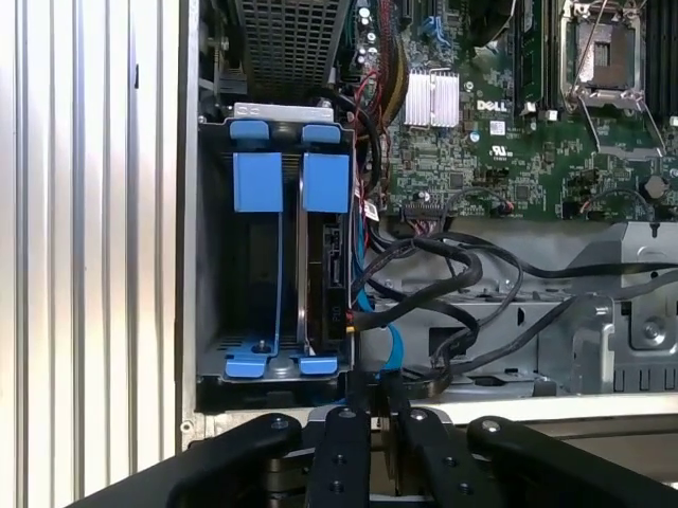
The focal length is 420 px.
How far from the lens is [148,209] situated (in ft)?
1.04

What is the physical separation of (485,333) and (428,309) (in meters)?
0.05

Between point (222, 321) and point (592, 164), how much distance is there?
33.3 cm

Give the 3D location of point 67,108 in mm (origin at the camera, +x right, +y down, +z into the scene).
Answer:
(-201, -112, 307)

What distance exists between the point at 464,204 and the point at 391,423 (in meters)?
0.26

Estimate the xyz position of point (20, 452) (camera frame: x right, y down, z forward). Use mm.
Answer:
(-229, 139, 299)

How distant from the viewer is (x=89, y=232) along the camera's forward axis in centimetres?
31.0

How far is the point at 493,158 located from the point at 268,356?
0.829ft

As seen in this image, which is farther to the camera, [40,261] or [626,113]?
[626,113]

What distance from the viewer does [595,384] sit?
209mm

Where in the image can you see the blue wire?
(394, 345)

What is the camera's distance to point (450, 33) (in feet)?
1.11

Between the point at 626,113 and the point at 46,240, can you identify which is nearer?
the point at 46,240

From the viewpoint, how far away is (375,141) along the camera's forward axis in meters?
0.27

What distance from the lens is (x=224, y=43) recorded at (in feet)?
0.66

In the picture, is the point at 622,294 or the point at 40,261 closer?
the point at 622,294

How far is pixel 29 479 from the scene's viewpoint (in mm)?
300

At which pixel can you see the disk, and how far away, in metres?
(329,266), 0.195 metres

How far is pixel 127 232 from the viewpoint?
0.32 meters
